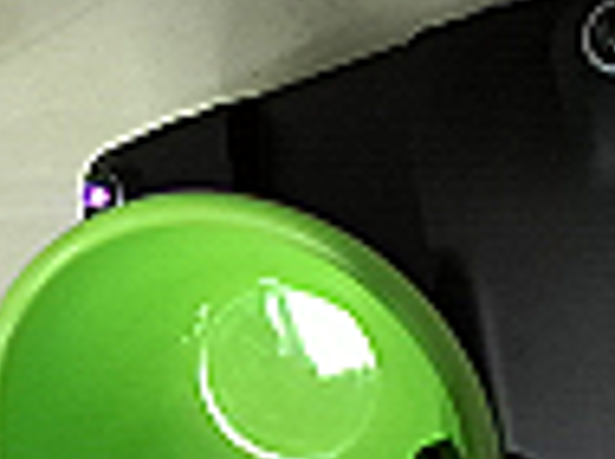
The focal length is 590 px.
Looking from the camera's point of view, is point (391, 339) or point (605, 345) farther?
point (605, 345)

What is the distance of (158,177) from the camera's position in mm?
655

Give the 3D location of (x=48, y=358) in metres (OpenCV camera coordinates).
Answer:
(-0.070, 0.036, 0.174)

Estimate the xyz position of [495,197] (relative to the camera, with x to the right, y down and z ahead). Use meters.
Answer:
(0.140, -0.024, 0.423)

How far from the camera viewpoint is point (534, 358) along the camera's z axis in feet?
1.339

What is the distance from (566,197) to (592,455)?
182mm

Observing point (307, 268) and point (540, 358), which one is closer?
point (307, 268)

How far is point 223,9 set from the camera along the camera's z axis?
2.954 ft

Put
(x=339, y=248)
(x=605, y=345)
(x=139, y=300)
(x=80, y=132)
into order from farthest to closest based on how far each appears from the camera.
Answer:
1. (x=80, y=132)
2. (x=605, y=345)
3. (x=139, y=300)
4. (x=339, y=248)

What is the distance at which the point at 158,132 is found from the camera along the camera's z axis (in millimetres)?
653

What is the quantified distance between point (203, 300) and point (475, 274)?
0.956ft

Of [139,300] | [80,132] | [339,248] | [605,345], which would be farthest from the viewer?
[80,132]

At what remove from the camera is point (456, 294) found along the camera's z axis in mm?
436

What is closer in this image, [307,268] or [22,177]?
[307,268]

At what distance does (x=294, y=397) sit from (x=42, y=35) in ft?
3.653

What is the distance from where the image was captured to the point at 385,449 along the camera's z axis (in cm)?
17.0

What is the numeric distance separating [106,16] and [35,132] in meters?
0.280

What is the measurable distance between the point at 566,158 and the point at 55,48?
979mm

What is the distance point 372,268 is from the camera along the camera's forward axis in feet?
0.478

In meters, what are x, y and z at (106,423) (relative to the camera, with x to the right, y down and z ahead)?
(-0.056, 0.055, 0.178)

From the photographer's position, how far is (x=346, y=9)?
0.801m

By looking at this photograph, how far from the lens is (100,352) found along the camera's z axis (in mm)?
179

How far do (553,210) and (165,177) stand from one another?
16.19 inches
